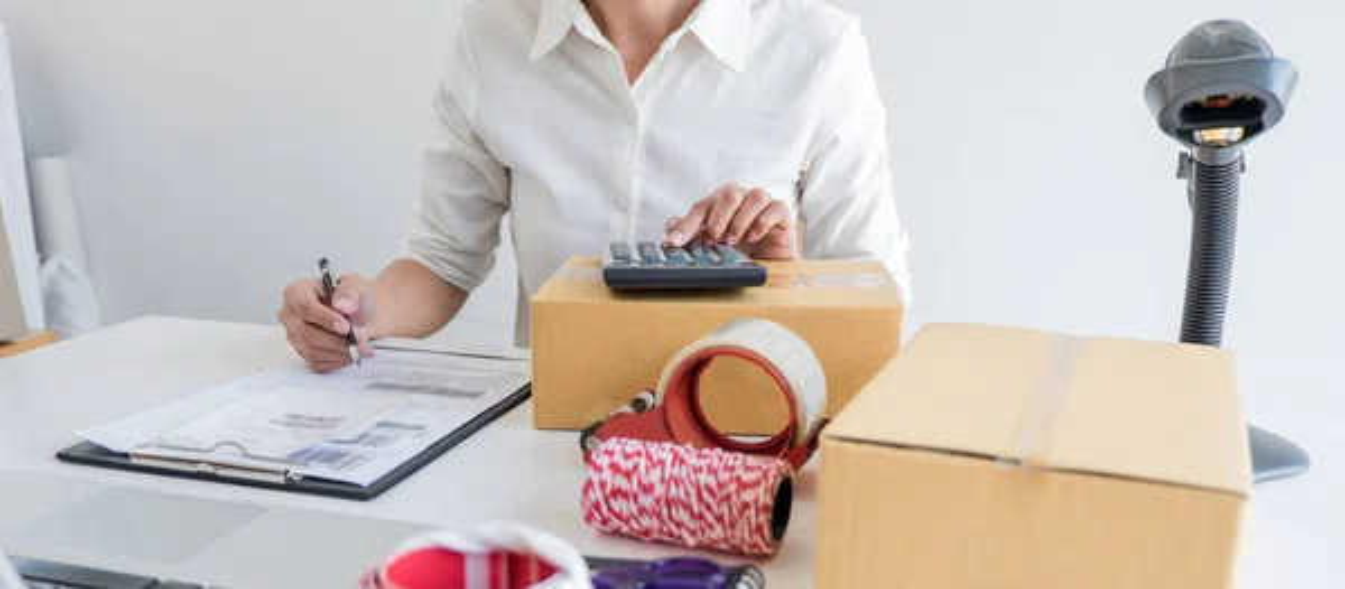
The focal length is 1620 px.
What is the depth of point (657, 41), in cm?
154.4
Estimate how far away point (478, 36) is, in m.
1.579
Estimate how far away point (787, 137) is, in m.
1.533
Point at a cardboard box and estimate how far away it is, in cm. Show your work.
Pixel: (660, 325)
Edges: (534, 357), (897, 321)
Size in pixels = sqrt((897 - 534)^2 + (357 - 321)^2) = 365 px
Physical size: about 25.3 cm
Distance = focal length * physical size / size in pixels = 1620 * 25.3 / 365 = 112.3 cm
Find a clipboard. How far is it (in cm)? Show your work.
Pixel: (281, 469)
Edges: (61, 460), (527, 397)
Size in pixels = sqrt((527 - 61)^2 + (460 - 397)^2) = 470 px
Physical size: about 30.8 cm
Distance = focal length * physical size / size in pixels = 1620 * 30.8 / 470 = 106.2 cm
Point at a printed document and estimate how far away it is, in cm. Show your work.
Pixel: (326, 417)
Edges: (88, 440), (527, 381)
Size in pixels = sqrt((527 - 88)^2 + (440 - 381)^2) = 443 px
Physical size: about 31.6 cm
Distance = focal length * physical size / size in pixels = 1620 * 31.6 / 443 = 115.6 cm
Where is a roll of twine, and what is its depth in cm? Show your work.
Pixel: (689, 496)
Edges: (583, 482), (790, 507)
Size in pixels = sqrt((790 - 583)^2 + (507 - 482)^2) = 209 px
Physical size: about 11.9 cm
Distance = focal length * physical size / size in pixels = 1620 * 11.9 / 209 = 92.2 cm
